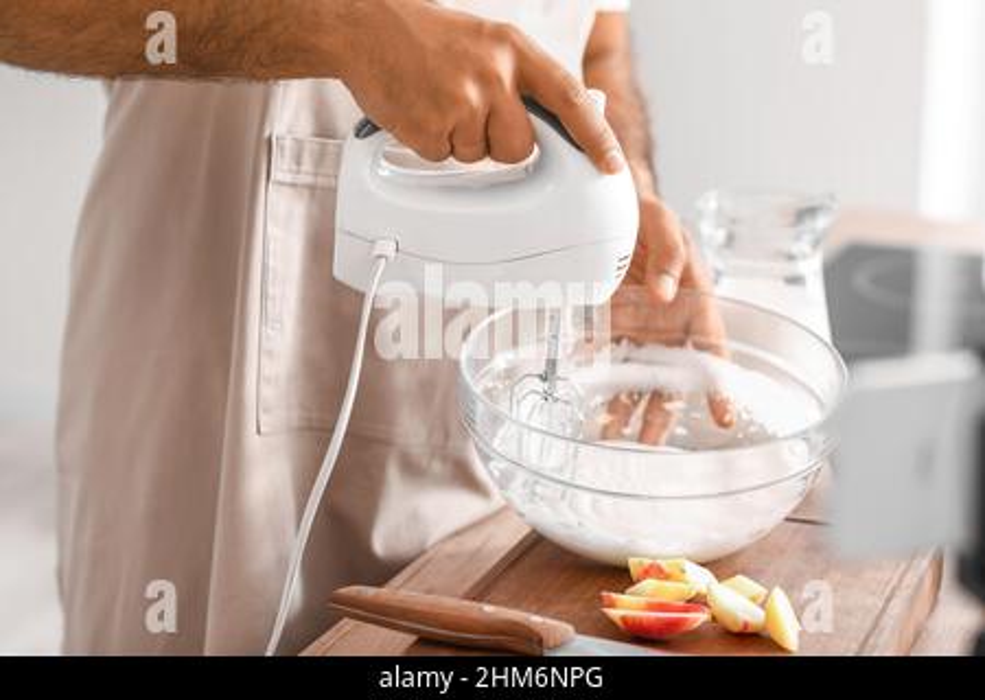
Find the distance between the white cable and the camera. 1.40m
Jaw opening for the glass pitcher? 0.11m
I'd like the distance from the camera to the glass pitcher. 1.77m
